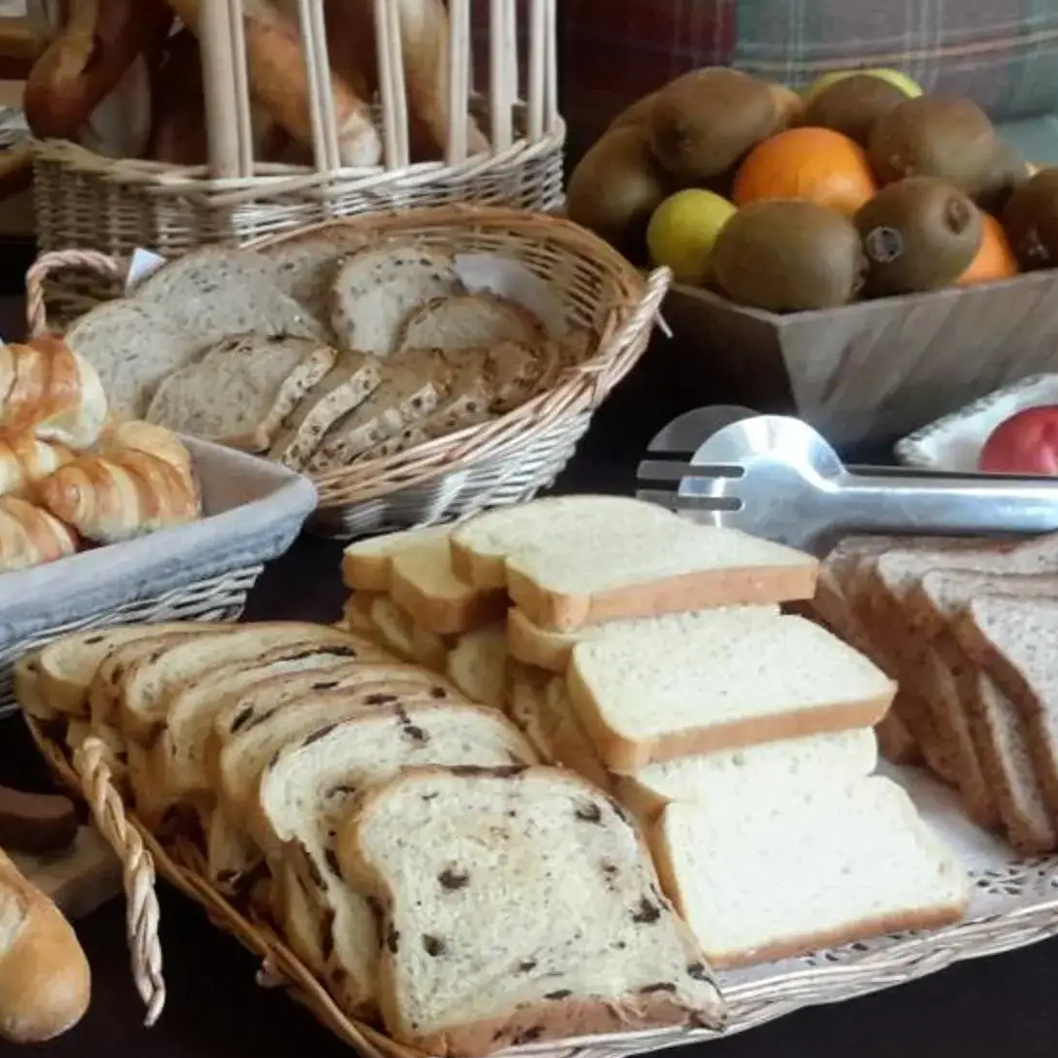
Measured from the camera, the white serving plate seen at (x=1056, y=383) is 4.7 ft away.
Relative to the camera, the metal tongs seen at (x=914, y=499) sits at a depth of 4.0 ft.
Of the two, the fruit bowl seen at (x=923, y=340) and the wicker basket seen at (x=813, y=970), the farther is the fruit bowl.
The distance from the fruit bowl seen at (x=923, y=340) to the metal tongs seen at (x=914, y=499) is 0.6 ft.
